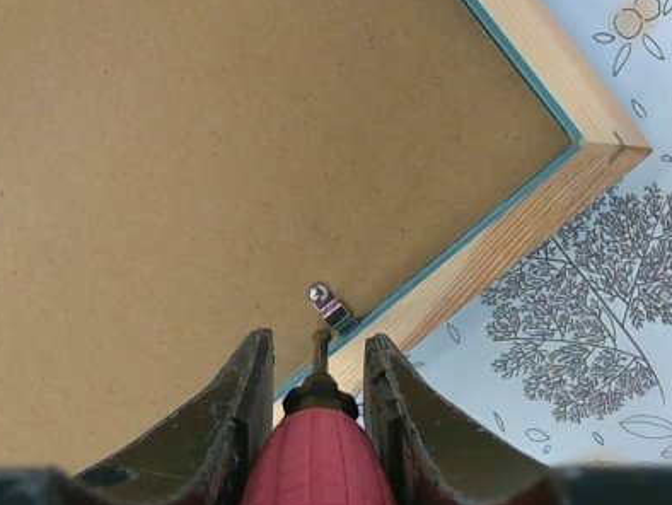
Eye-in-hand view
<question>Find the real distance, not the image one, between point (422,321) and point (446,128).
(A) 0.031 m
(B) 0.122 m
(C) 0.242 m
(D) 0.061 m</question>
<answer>(D) 0.061 m</answer>
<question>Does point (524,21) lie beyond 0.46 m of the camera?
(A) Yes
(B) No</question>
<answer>(B) No</answer>
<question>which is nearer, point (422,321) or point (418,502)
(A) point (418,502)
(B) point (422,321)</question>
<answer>(A) point (418,502)</answer>
